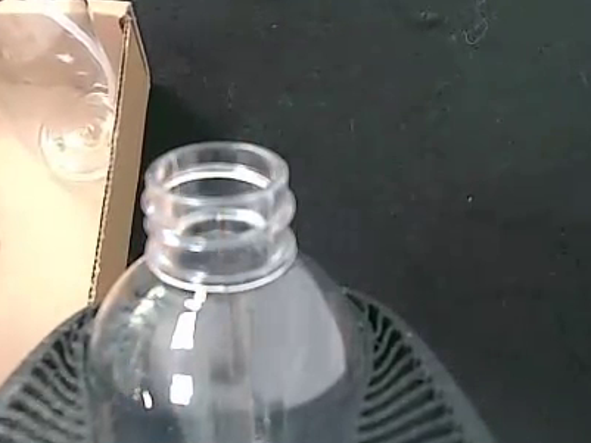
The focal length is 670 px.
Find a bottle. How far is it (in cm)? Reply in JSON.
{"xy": [226, 368], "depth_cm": 10.0}
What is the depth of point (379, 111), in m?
0.268
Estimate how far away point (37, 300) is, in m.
0.246
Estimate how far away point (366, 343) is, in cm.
11.3
